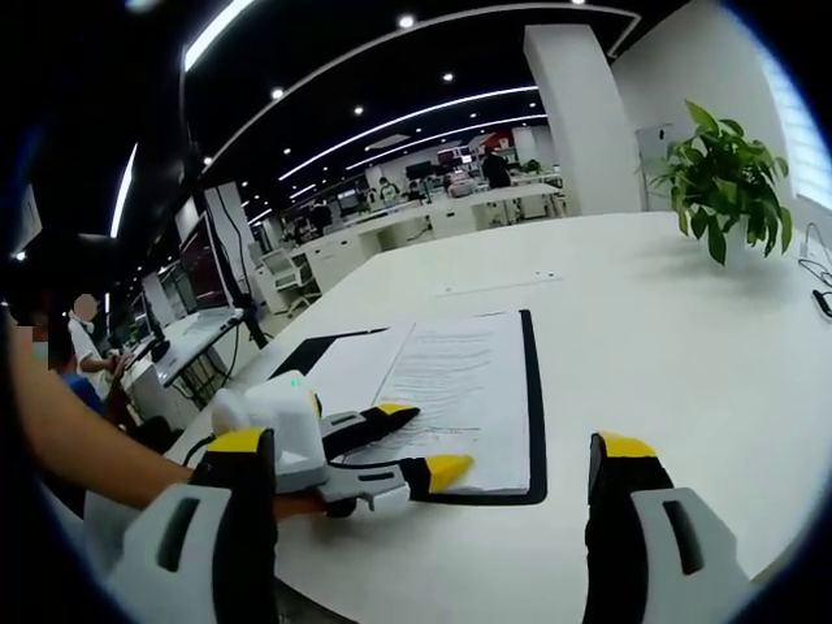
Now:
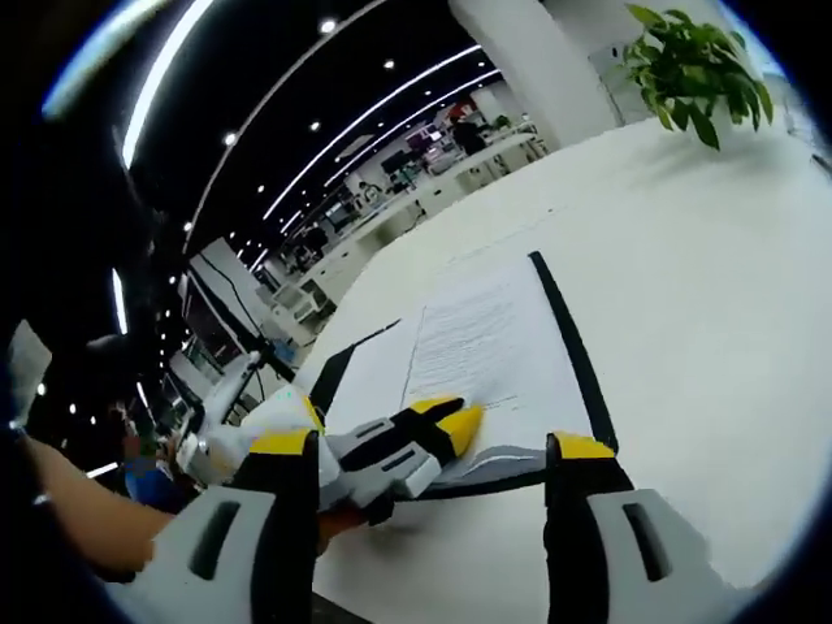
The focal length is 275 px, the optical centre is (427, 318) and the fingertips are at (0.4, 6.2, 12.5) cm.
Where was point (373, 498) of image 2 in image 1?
[340, 498]
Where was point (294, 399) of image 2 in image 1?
[302, 389]
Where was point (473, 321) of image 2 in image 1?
[454, 355]
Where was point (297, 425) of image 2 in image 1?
[291, 412]
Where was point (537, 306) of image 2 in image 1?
[514, 360]
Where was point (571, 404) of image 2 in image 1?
[520, 453]
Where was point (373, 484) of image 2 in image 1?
[344, 486]
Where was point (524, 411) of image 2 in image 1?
[482, 445]
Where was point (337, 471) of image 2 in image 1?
[322, 460]
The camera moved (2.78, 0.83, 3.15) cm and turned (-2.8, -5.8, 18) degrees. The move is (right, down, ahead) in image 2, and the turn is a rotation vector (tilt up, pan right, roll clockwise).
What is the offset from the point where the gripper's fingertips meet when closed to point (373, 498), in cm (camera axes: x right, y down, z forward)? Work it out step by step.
Same point in image 1: (340, 498)
Lens distortion: too large to triangulate
Depth by eye ≈ 14.2 cm
Right of the camera ≈ -3.3 cm
Down from the camera ≈ 11.2 cm
From the fingertips = (right, down, depth) − fingertips = (-3.3, 11.2, 14.2) − (0.4, 6.2, 12.5) = (-3.7, 5.0, 1.7) cm
Between the fingers? no
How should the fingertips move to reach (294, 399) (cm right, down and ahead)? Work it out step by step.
Same point in image 1: (302, 389)
Lens distortion: too large to triangulate
Depth by eye ≈ 15.2 cm
Right of the camera ≈ -8.3 cm
Down from the camera ≈ 5.1 cm
From the fingertips = (right, down, depth) − fingertips = (-8.3, 5.1, 15.2) − (0.4, 6.2, 12.5) = (-8.7, -1.1, 2.7) cm
Between the fingers? no
